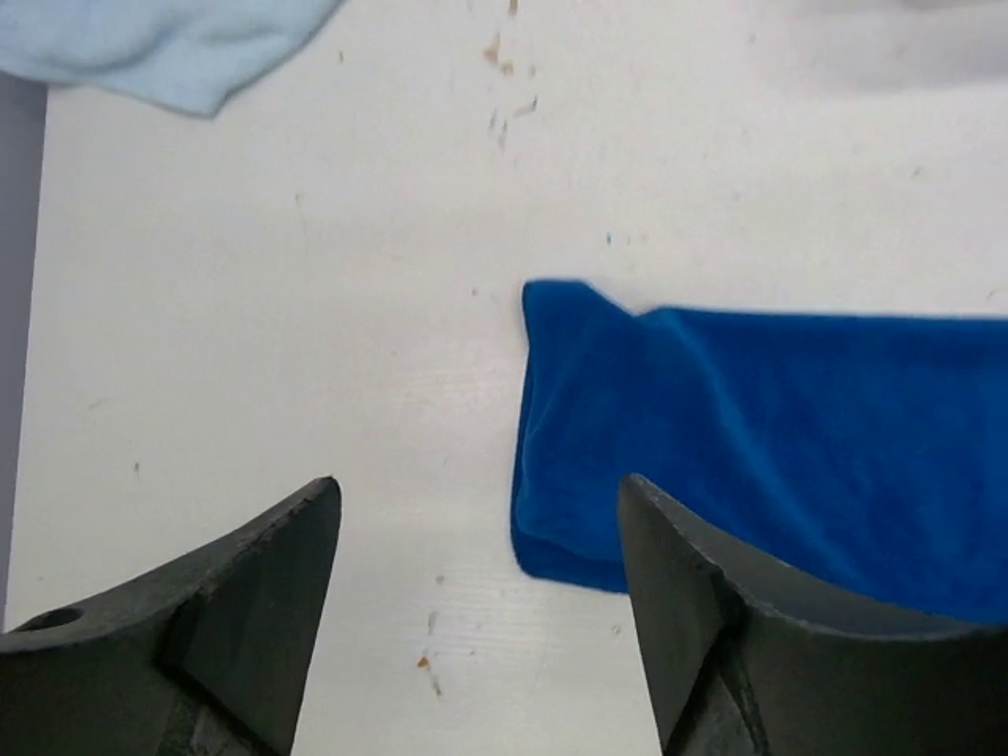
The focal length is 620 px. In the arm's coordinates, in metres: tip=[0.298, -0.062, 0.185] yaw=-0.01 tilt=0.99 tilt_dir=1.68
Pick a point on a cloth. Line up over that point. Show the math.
Cloth: pixel (174, 54)
Where the gripper would land: (550, 476)
Error right in the image ~ -0.231 m
Error up in the image ~ 0.253 m
Image right, in the arm's axes = (cos(yaw), sin(yaw)) = (cos(-0.01), sin(-0.01)) = (1.000, -0.010)
Image up, in the arm's axes = (-sin(yaw), cos(yaw)) = (0.010, 1.000)
Move = error right * image right + error up * image up = -0.231 * (1.000, -0.010) + 0.253 * (0.010, 1.000) = (-0.228, 0.255) m
New position = tip + move = (0.298, -0.062) + (-0.228, 0.255) = (0.070, 0.193) m
Distance to move = sqrt((-0.228)**2 + 0.255**2) = 0.342 m
Lined up before moving (within 0.02 m)? 0.342 >= 0.02, so no
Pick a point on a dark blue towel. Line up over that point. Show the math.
Dark blue towel: pixel (841, 441)
Where the gripper would land: (550, 476)
Error right in the image ~ 0.140 m
Error up in the image ~ 0.017 m
Image right, in the arm's axes = (cos(yaw), sin(yaw)) = (cos(-0.01), sin(-0.01)) = (1.000, -0.010)
Image up, in the arm's axes = (-sin(yaw), cos(yaw)) = (0.010, 1.000)
Move = error right * image right + error up * image up = 0.140 * (1.000, -0.010) + 0.017 * (0.010, 1.000) = (0.140, 0.016) m
New position = tip + move = (0.298, -0.062) + (0.140, 0.016) = (0.438, -0.046) m
Distance to move = sqrt(0.140**2 + 0.016**2) = 0.141 m
Lined up before moving (within 0.02 m)? 0.141 >= 0.02, so no
